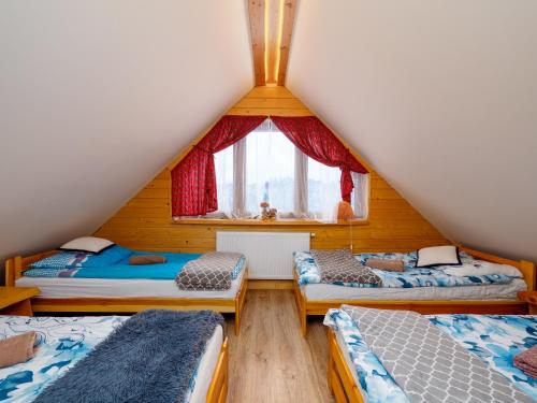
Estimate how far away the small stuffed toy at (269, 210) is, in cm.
371.5
